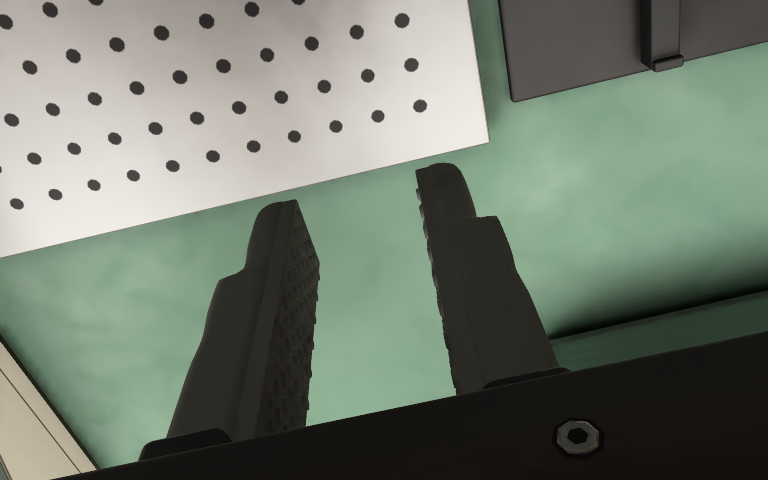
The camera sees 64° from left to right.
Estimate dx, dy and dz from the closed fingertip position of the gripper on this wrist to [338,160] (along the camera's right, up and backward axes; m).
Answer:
(-0.012, 0.024, -0.075)

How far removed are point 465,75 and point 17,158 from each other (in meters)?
0.163

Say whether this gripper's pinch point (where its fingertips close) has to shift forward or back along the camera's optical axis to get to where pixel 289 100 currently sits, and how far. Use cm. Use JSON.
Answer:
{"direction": "forward", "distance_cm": 6.2}

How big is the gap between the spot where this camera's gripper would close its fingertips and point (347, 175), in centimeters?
8.1

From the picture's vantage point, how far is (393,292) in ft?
0.903

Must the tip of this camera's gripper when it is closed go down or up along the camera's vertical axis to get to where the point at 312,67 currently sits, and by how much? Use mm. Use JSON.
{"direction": "up", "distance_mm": 53}

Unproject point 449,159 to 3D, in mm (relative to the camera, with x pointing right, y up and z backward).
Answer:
(26, 32, -243)

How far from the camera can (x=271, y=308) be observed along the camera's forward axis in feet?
0.366

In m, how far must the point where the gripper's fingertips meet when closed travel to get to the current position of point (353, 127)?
0.077

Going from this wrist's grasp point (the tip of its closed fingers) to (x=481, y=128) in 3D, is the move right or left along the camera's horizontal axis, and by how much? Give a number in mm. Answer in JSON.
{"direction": "right", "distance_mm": 40}

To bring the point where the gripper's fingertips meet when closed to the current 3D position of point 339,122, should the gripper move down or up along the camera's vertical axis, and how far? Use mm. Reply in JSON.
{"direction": "up", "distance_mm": 36}

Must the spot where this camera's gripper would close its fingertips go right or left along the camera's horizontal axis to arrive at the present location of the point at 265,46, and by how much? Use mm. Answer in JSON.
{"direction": "left", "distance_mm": 35}

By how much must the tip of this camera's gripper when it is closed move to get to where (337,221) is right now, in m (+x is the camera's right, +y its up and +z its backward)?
(-0.015, 0.002, -0.102)

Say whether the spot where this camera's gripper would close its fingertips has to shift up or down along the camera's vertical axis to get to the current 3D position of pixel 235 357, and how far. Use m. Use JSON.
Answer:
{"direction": "down", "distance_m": 0.025}

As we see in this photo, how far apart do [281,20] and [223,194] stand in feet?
0.225

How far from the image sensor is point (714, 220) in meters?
0.264

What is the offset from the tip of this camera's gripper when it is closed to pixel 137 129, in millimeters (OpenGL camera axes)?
(-83, 34, -65)

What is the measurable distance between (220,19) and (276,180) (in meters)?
0.060

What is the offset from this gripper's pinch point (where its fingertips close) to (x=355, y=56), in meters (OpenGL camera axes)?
(-0.005, 0.057, -0.055)

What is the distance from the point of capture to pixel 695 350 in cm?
6.3
